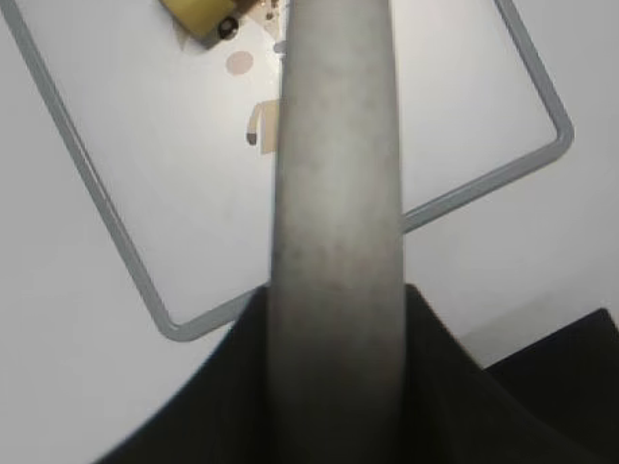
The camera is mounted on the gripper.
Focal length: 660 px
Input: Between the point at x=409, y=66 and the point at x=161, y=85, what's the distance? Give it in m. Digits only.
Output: 0.120
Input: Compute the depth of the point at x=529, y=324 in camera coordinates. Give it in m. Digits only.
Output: 0.325
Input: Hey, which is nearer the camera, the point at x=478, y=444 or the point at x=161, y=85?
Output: point at x=478, y=444
